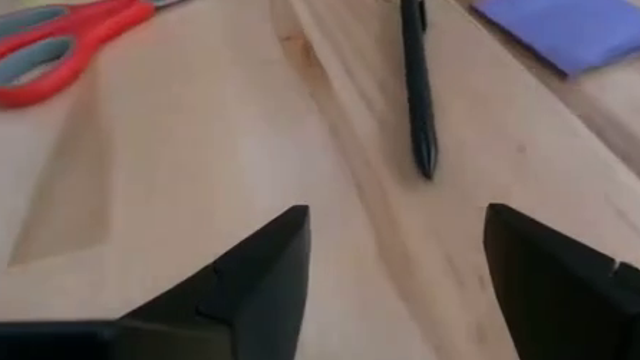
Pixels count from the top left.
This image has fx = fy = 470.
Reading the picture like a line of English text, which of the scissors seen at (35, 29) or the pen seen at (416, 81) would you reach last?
The pen
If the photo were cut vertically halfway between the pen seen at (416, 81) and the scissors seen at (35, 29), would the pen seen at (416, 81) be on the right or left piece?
Right
